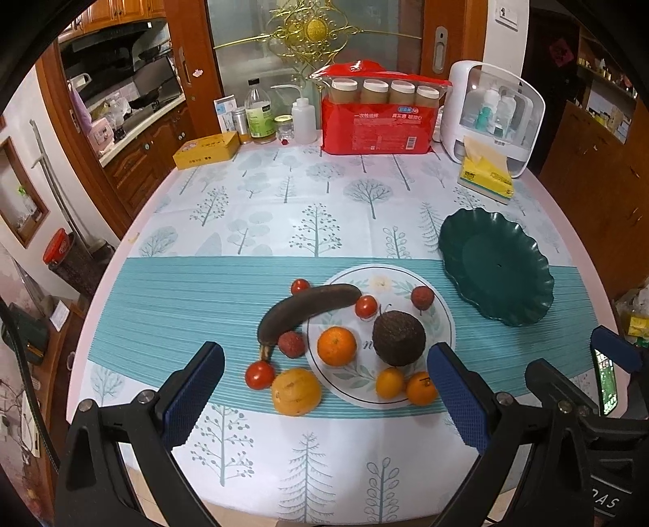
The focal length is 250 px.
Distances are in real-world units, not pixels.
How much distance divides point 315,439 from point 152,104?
2174 millimetres

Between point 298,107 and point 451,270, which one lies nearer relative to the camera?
point 451,270

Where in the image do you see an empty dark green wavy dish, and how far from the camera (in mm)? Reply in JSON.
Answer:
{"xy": [497, 266], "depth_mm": 344}

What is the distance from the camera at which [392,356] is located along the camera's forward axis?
0.244 metres

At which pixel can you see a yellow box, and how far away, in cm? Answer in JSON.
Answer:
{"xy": [207, 150], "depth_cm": 55.4}

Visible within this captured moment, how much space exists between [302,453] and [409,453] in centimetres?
11.9

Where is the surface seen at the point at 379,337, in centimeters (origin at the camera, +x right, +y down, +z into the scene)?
(5.9, 6.7, 25.5)

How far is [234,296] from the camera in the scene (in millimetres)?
342

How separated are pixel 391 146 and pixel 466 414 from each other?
23.71 inches

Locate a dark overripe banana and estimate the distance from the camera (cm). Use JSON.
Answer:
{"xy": [304, 310], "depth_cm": 29.5}

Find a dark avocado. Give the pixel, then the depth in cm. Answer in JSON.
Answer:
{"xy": [398, 339], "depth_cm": 24.3}

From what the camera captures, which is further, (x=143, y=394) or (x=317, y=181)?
(x=317, y=181)

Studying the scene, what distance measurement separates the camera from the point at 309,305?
296mm

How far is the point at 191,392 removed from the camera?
77 mm

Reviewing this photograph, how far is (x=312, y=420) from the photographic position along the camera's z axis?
244 millimetres

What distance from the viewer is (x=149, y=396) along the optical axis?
0.065 m

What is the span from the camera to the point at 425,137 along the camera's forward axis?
0.514 meters

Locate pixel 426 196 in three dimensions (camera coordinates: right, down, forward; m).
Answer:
(0.207, -0.157, 0.455)

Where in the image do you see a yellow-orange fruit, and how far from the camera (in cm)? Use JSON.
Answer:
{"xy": [296, 391], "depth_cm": 22.0}

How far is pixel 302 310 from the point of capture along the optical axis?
29.3 centimetres

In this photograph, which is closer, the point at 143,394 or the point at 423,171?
the point at 143,394

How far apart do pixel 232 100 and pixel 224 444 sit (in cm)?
81.1

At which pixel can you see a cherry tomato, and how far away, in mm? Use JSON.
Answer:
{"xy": [366, 306], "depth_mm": 300}
